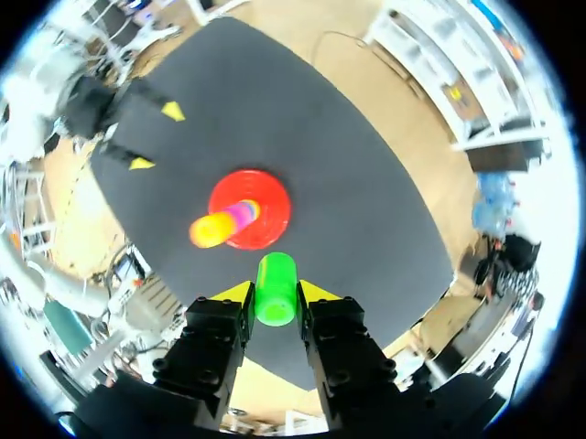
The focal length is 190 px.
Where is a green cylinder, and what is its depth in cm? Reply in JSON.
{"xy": [276, 297], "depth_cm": 9.8}
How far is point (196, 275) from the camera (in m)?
0.438
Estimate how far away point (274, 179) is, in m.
0.388
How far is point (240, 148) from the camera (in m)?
0.398
